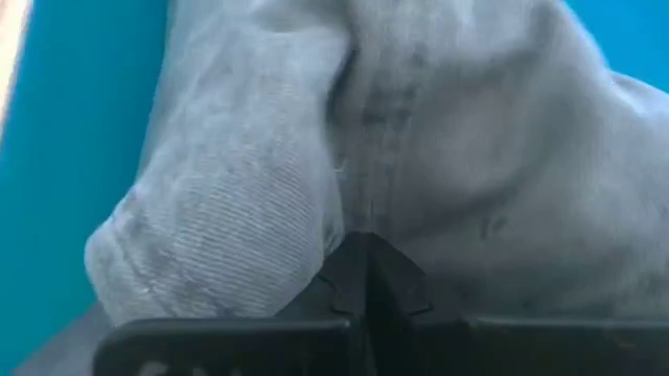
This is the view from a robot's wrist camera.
How far from pixel (x=446, y=87) is pixel (x=527, y=97) in centimeters?
2.3
Which is nearer to us in this shot, pixel (x=527, y=97) or pixel (x=417, y=309)?
pixel (x=417, y=309)
quick check: pixel (x=430, y=116) or pixel (x=153, y=282) closer to cam?
pixel (x=153, y=282)
